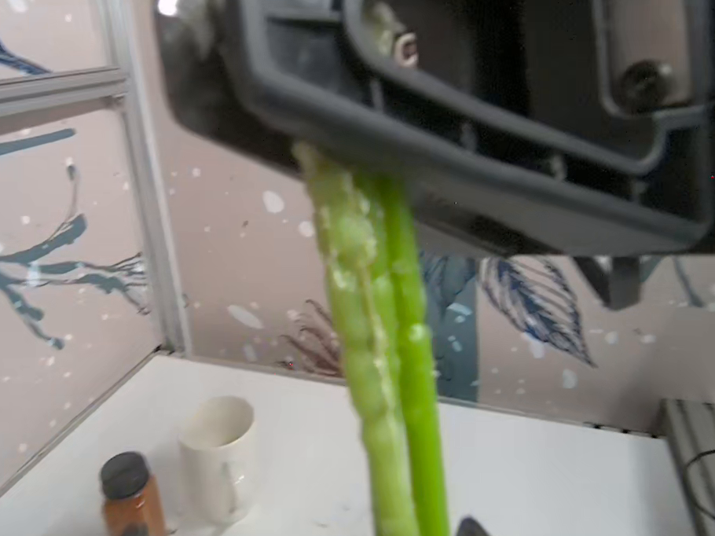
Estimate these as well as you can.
If this photo were printed on thin paper and viewed from the back against a light, which side would the white mug be on, left or right? Answer: right
Which side edge of the frame is the brown jar farthest from: left or right? Answer: right
